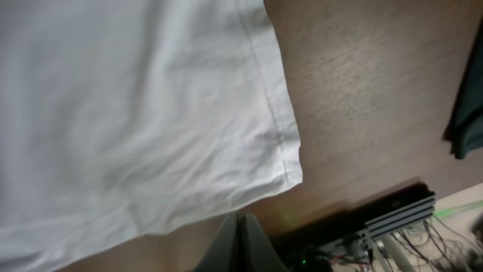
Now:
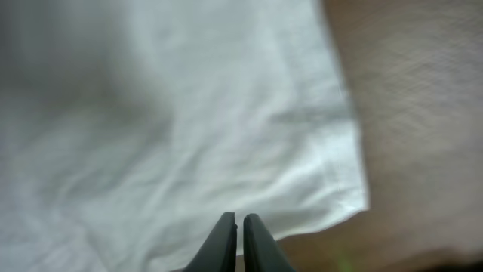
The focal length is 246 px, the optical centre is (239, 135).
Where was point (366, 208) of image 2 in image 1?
[302, 181]
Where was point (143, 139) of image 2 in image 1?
[181, 147]
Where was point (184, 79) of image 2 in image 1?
[212, 116]
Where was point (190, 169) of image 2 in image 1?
[206, 163]
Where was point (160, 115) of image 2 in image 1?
[194, 135]
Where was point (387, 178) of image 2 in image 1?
[314, 166]
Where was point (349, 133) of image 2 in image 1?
[296, 144]
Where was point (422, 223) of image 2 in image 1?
[331, 188]
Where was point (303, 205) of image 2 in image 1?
[268, 181]
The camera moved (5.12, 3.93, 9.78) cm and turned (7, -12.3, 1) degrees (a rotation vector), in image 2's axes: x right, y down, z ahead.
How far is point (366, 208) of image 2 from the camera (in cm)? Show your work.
Match in image 1: (302, 181)
Lens distortion: small
Corrected for the turn = (302, 181) rotated by (-7, 12.3, -1) degrees = (367, 217)
Shift in y = 217 - 208 = 9 px, too small to triangulate
Estimated depth ≈ 16.9 cm
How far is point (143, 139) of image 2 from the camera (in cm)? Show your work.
Match in image 1: (181, 147)
Lens distortion: small
Corrected for the turn = (181, 147) rotated by (-7, 12.3, -1) degrees = (235, 177)
Shift in x = 235 - 143 = 92 px
Pixels from centre = 235 - 239 = -4 px
Depth = (focal length × move right - pixels from centre × move ahead) / shift = (246 × 5.12 - (-4) × 9.78) / 92 = (1259.52 - (-39.12)) / 92 = 1298.64 / 92 = 14.1 cm
